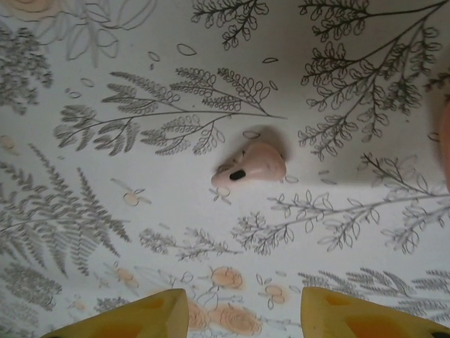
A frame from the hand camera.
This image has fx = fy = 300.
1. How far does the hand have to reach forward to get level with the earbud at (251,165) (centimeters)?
~3.0 cm
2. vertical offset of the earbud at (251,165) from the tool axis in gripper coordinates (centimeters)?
3.3 cm up
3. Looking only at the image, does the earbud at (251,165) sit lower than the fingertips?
no
